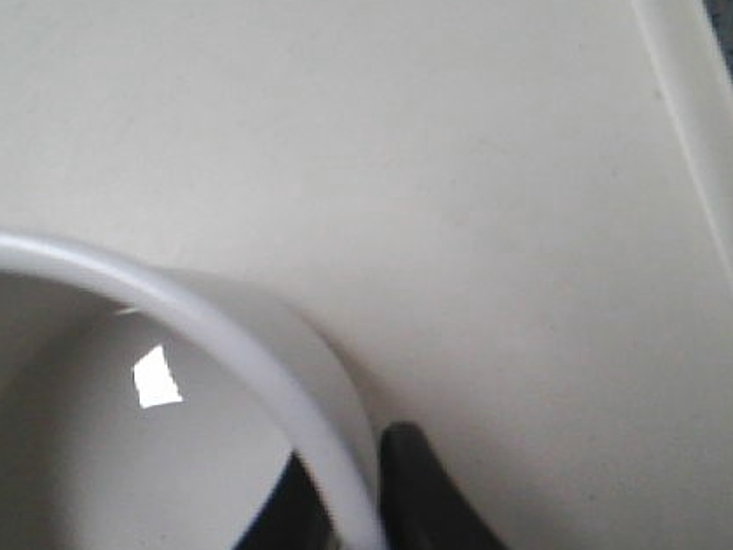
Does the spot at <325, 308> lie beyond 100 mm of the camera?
Yes.

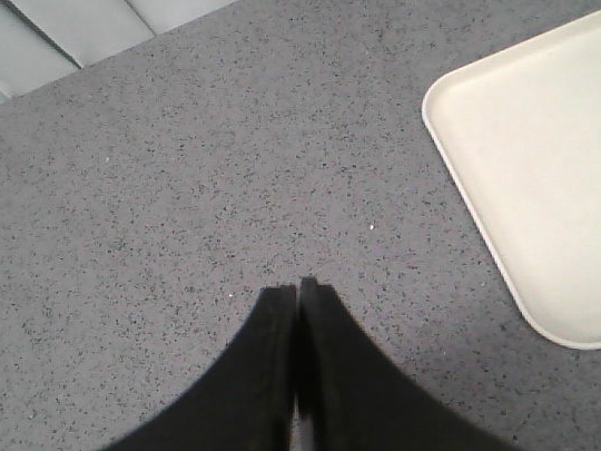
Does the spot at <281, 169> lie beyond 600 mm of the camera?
No.

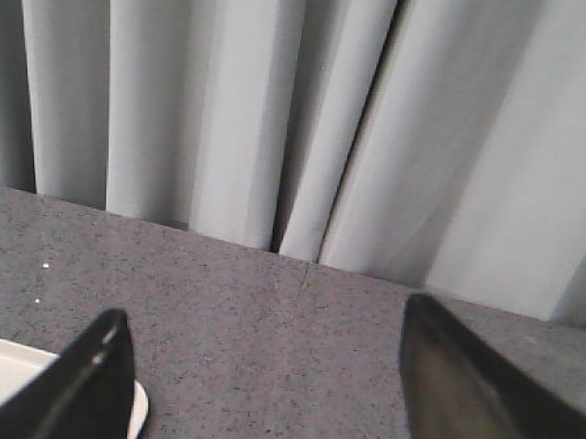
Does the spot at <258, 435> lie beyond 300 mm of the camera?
Yes.

